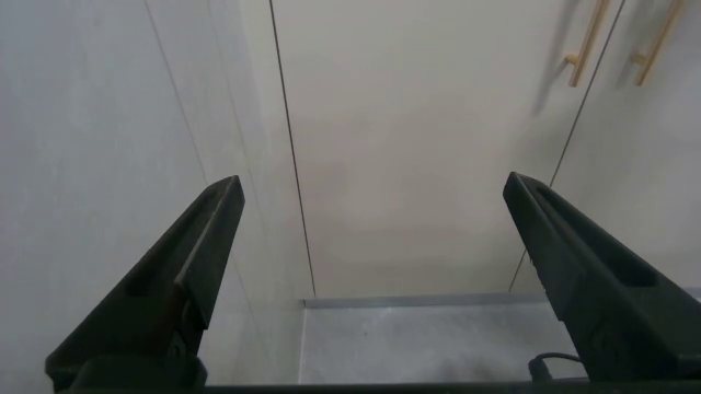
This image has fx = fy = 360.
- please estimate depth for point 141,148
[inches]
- 7.7 inches
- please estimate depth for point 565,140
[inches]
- 20.1 inches
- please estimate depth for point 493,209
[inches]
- 23.1 inches
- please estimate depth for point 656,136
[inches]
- 19.9 inches
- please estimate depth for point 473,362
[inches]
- 28.7 inches
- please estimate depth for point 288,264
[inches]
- 24.3 inches
